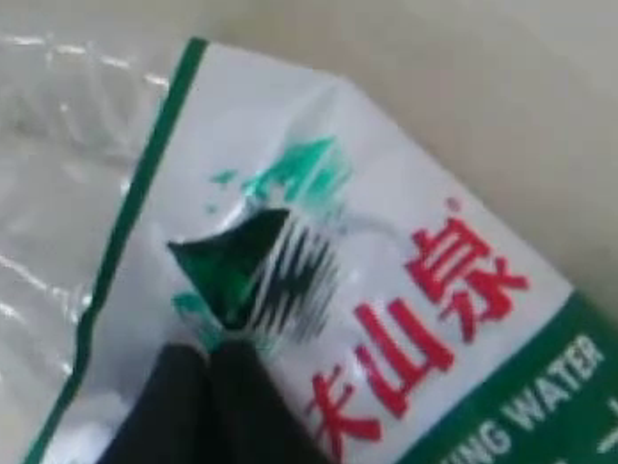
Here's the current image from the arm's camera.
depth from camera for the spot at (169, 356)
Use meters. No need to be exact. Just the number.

0.11

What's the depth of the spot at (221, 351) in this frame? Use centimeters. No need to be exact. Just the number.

11

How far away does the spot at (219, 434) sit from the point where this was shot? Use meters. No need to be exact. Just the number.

0.10

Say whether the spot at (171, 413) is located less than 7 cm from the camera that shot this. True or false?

false

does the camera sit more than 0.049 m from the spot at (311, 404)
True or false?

true

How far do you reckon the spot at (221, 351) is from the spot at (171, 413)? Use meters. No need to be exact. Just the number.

0.02

